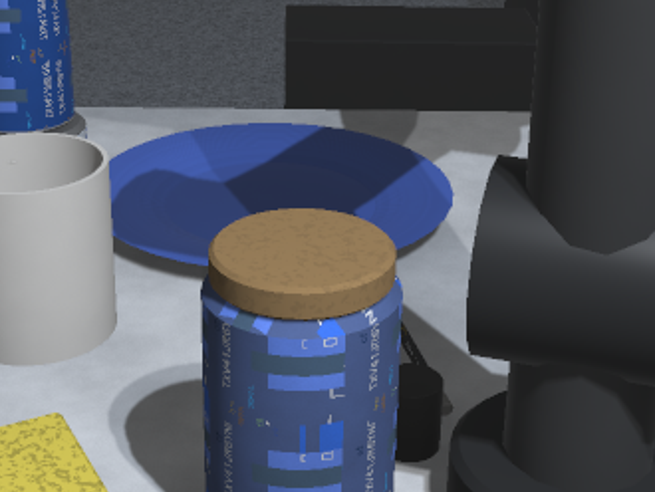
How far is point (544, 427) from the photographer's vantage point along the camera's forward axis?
54.5 cm

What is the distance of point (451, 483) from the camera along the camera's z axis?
0.580 metres

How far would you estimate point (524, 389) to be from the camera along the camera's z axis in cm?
54.9

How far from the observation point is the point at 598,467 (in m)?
0.545

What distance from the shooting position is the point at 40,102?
903mm

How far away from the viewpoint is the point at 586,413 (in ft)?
1.750

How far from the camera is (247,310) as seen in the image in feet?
1.658

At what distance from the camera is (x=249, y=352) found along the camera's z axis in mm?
508
